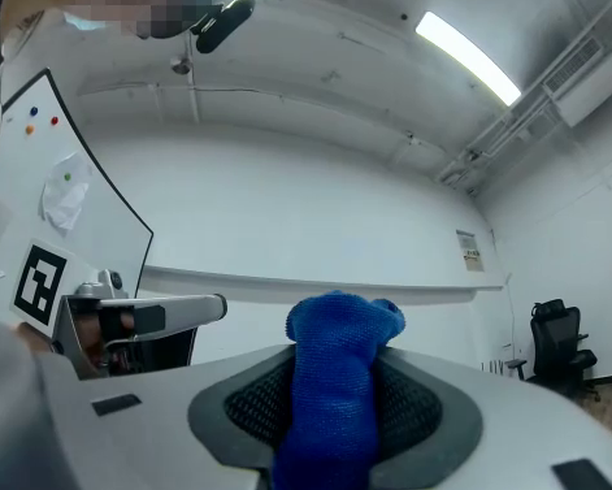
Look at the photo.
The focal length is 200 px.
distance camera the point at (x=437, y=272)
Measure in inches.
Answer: about 64.8 in
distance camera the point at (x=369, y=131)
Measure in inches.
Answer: about 75.4 in
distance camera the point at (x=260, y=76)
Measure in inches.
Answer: about 63.1 in
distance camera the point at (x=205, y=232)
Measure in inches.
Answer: about 54.6 in
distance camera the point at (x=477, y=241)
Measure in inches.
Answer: about 78.9 in
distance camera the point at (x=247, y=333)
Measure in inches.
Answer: about 51.4 in
